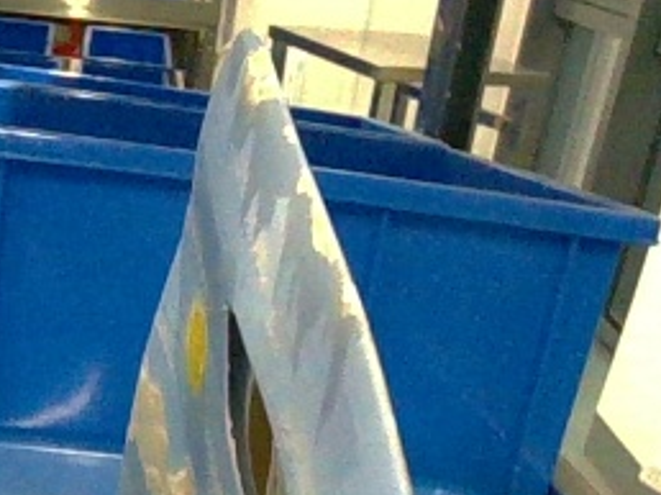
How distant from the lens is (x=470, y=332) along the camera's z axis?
1.725 feet

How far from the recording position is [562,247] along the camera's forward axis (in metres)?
0.524

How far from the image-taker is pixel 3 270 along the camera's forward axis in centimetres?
47.1

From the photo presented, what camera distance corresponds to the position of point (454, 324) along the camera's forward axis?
0.523 metres

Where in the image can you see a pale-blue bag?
(326, 457)

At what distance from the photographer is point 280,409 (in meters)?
0.084

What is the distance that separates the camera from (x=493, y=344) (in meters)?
0.530

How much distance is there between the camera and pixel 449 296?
51.9 cm

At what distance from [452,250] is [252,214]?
418mm

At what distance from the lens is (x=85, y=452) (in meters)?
0.493

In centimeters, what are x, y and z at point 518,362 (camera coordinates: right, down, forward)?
(9.3, 5.9, 53.4)

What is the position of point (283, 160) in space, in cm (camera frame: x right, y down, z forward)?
(-0.5, -0.8, 9.7)

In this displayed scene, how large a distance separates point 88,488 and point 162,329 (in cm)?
38.1
